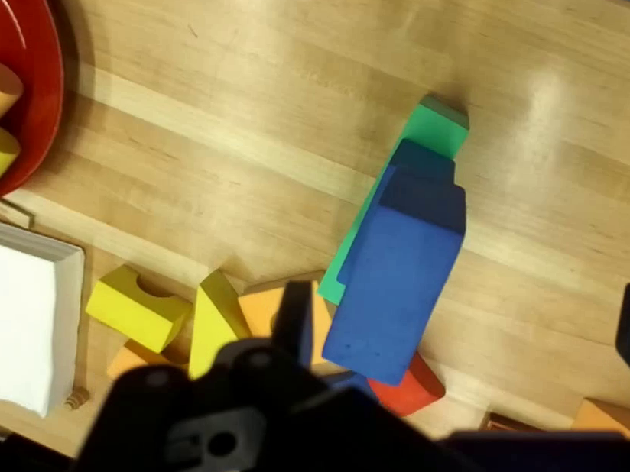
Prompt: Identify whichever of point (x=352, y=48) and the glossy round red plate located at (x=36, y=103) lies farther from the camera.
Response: It's the glossy round red plate located at (x=36, y=103).

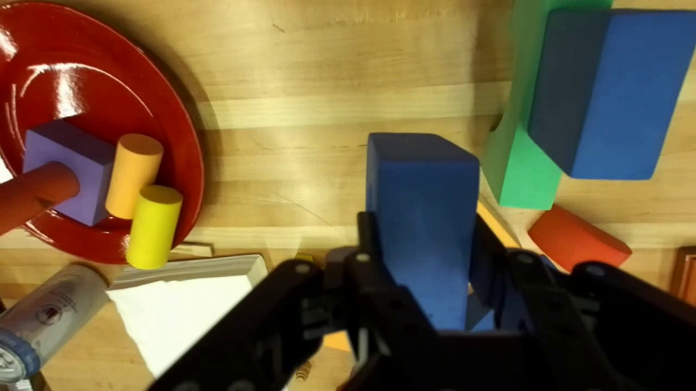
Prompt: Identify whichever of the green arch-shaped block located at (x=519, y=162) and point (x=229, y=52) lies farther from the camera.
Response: It's point (x=229, y=52).

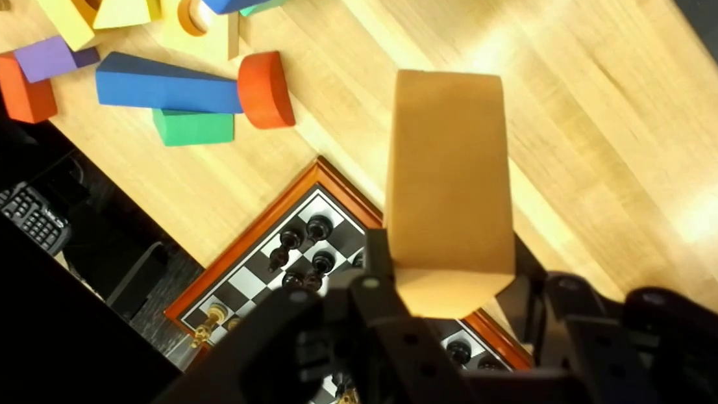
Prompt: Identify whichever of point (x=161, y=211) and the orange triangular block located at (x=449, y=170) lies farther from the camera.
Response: It's point (x=161, y=211).

